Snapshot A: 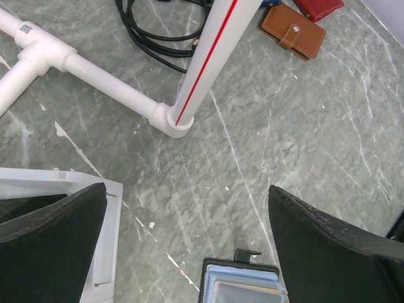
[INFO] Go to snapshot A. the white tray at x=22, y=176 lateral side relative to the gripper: left
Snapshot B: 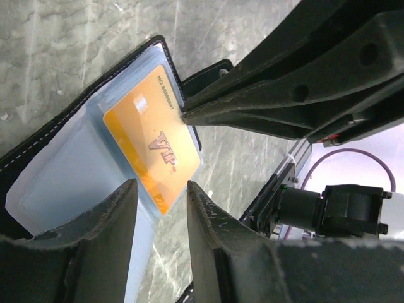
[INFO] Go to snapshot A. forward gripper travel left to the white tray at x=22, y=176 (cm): 6
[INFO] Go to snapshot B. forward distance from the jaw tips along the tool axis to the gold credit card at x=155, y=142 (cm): 3
